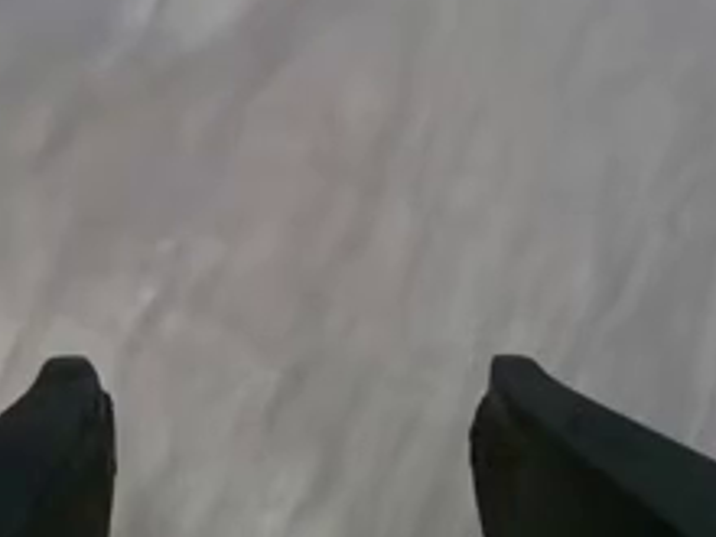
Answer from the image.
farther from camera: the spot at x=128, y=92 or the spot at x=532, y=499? spot at x=128, y=92
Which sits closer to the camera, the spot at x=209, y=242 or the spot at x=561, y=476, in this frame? spot at x=561, y=476
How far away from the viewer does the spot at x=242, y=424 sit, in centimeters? 14.7
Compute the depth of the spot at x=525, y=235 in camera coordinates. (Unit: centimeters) 16.8
